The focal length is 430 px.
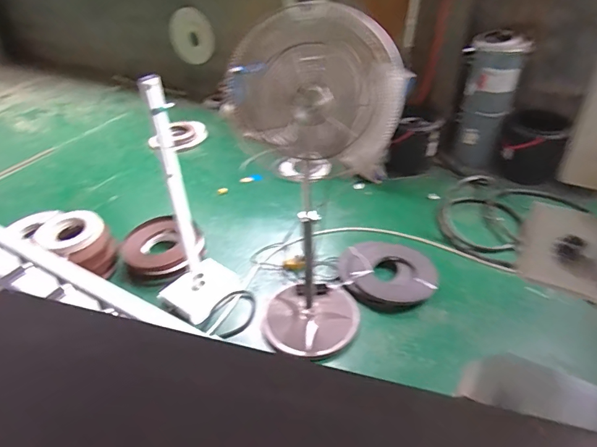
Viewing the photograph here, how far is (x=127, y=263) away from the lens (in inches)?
82.65

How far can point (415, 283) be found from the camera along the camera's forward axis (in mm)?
2052

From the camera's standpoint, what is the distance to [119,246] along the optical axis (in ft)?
7.052

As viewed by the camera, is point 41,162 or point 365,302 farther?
point 41,162

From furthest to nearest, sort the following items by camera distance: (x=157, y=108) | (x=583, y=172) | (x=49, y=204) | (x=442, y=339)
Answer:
(x=49, y=204) > (x=442, y=339) > (x=157, y=108) > (x=583, y=172)

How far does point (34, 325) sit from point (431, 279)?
179.2 centimetres

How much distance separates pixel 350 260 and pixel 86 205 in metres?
1.607

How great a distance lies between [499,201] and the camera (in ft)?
8.268

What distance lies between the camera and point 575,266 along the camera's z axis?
643 millimetres

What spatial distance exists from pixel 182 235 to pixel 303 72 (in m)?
1.172

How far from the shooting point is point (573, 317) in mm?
1754

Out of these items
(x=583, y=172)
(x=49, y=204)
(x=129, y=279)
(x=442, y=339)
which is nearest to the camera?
(x=583, y=172)

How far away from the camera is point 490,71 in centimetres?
254.2

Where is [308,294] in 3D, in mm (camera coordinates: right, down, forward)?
(43, 318, 1927)

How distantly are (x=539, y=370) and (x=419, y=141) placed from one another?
2088mm

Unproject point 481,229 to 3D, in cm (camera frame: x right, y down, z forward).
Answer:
(108.1, 3.8, 256.0)

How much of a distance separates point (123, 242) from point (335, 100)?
55.23 inches

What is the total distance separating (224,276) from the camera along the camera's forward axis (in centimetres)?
202.8

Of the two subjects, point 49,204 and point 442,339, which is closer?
point 442,339

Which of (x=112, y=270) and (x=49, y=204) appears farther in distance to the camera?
(x=49, y=204)

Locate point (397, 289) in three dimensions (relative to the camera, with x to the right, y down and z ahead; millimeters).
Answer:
(466, 313, 2034)

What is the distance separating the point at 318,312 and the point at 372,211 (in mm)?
744

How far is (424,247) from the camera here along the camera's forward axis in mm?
2128
